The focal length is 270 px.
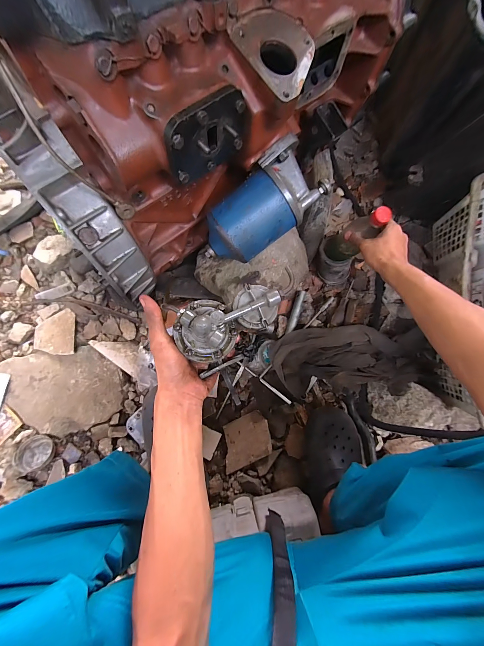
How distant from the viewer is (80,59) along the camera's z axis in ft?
0.848

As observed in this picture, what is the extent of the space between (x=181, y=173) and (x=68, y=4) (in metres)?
0.160

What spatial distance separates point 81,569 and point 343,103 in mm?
786

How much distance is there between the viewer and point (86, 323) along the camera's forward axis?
718 mm

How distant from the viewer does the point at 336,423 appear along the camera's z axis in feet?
1.947

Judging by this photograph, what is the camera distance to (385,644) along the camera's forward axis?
0.840 feet

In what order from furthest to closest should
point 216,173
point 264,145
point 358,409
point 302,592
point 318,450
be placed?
point 358,409 > point 318,450 > point 216,173 > point 264,145 > point 302,592

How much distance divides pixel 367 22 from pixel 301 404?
2.286 feet

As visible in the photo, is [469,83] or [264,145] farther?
[469,83]

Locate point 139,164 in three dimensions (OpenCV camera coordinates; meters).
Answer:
(-0.124, -0.192, 0.329)

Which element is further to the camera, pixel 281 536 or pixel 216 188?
pixel 216 188

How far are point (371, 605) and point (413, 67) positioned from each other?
98.0 centimetres

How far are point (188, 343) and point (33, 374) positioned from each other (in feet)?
1.851

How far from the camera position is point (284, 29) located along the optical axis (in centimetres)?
33.1

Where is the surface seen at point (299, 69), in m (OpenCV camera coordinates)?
(0.070, -0.310, 0.332)

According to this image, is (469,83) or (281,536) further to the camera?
(469,83)

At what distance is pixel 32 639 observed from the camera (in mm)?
211

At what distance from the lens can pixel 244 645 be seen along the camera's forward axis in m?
0.287

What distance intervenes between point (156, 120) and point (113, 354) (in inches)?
21.42

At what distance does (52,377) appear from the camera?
0.663 meters

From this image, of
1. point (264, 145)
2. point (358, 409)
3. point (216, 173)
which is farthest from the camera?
point (358, 409)

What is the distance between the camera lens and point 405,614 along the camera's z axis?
266mm

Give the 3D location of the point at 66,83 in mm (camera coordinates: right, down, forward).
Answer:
(-179, -243, 277)
